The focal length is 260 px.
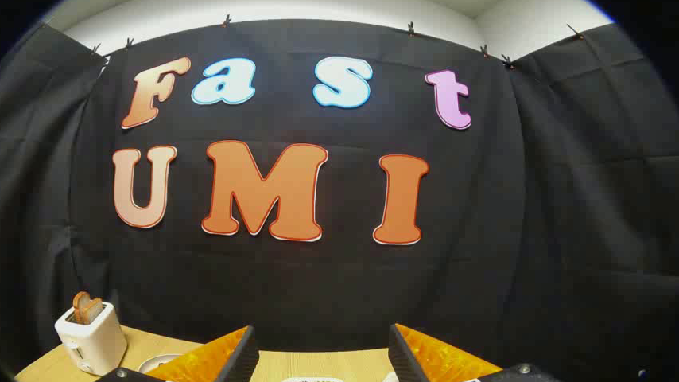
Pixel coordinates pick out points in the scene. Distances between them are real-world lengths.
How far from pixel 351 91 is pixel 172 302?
100.1 cm

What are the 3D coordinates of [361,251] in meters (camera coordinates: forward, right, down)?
(0.736, 0.065, 0.198)

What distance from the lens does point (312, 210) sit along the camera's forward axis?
728 mm

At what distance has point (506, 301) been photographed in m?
0.763

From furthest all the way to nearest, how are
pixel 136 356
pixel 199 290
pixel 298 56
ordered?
pixel 298 56, pixel 199 290, pixel 136 356

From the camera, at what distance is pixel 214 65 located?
74.9 cm

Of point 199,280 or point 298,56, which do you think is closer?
point 199,280

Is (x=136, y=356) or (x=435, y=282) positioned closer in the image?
(x=136, y=356)

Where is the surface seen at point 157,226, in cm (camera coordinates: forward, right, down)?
(68.9, -59.0, 11.2)

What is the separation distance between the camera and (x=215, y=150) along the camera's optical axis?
0.713m

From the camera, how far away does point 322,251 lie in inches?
28.60

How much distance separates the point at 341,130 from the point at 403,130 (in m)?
0.194

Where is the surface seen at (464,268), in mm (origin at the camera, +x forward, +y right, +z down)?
(762, 423, 282)

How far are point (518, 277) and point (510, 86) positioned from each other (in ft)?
2.973

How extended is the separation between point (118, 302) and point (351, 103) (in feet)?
4.054

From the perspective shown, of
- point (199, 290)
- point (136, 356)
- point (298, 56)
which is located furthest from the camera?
point (298, 56)

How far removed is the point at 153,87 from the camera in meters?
0.713

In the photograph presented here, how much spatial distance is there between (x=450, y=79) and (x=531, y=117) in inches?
15.09

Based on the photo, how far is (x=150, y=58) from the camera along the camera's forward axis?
0.728m

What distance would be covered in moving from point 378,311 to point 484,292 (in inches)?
15.80

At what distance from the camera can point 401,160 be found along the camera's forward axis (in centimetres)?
76.6

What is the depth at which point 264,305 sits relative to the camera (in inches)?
27.51
